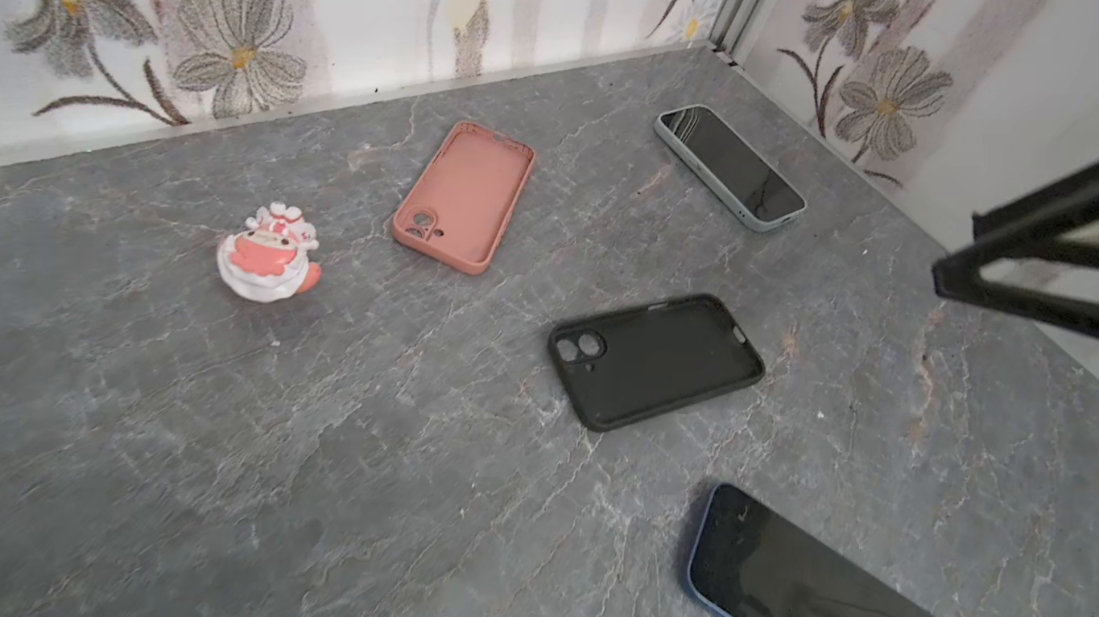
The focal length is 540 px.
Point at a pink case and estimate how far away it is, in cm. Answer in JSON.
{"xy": [458, 207], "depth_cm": 41.4}
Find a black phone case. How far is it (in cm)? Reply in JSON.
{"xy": [678, 355], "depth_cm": 37.7}
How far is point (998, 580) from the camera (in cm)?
33.4
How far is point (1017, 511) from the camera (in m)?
0.364
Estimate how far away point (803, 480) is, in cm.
34.6
